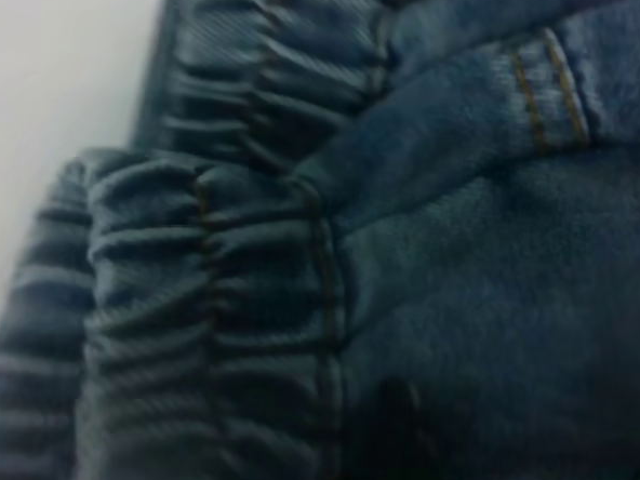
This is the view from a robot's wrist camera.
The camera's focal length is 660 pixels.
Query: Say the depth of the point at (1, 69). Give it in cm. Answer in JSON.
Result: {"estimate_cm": 18.0}
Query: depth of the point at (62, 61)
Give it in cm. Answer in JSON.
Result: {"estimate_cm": 17.6}
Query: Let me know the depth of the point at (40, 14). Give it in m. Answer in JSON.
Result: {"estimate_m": 0.178}
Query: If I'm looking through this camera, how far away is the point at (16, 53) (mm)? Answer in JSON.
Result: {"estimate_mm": 179}
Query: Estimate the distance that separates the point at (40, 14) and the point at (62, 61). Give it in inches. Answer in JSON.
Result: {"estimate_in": 0.6}
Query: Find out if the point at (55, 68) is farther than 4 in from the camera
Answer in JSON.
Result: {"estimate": true}
